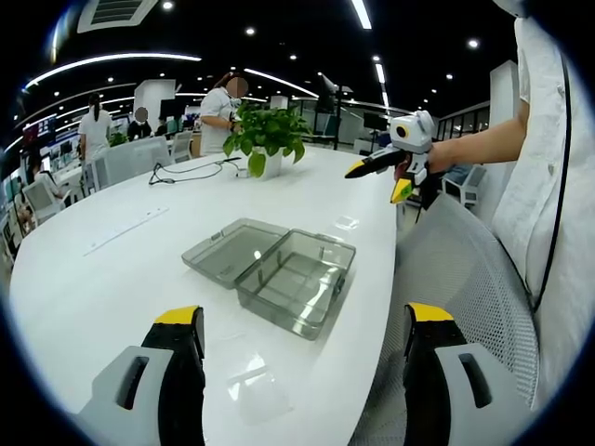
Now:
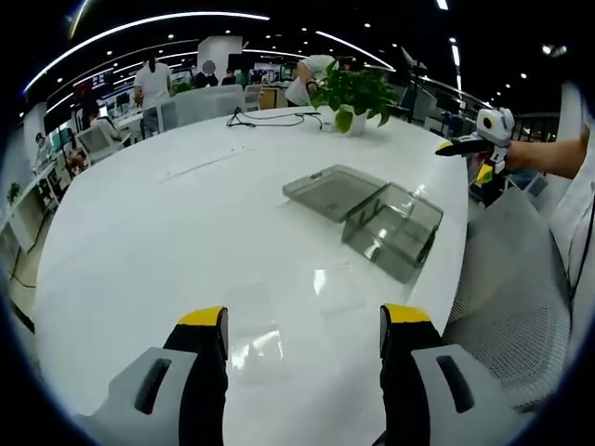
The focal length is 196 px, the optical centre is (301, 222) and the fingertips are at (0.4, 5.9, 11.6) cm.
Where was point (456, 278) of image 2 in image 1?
[383, 317]
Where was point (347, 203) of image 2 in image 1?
[242, 264]
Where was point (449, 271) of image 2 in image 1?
[374, 311]
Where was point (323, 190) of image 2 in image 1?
[223, 252]
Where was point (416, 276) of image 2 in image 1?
[330, 326]
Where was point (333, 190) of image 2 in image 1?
[234, 250]
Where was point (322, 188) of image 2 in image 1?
[223, 249]
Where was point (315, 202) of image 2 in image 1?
[210, 268]
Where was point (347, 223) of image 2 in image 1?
[238, 289]
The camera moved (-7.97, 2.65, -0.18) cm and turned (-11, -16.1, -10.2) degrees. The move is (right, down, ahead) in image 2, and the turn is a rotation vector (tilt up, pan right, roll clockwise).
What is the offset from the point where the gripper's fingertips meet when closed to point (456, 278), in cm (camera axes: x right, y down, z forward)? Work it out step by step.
Match in image 1: (383, 317)
Lens distortion: too large to triangulate
Depth ≈ 22.4 cm
Right of the camera ≈ 23.9 cm
Down from the camera ≈ 8.7 cm
Offset = (right, down, depth) − fingertips = (23.9, 8.7, 22.4) − (0.4, 5.9, 11.6) = (23.5, 2.8, 10.8) cm
If I closed now, would that point be between the fingertips? no
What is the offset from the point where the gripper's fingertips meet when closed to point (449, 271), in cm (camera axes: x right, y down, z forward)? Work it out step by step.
Match in image 1: (374, 311)
Lens distortion: too large to triangulate
Depth ≈ 23.3 cm
Right of the camera ≈ 22.9 cm
Down from the camera ≈ 7.7 cm
Offset = (right, down, depth) − fingertips = (22.9, 7.7, 23.3) − (0.4, 5.9, 11.6) = (22.5, 1.8, 11.7) cm
If I closed now, would that point be between the fingertips? no
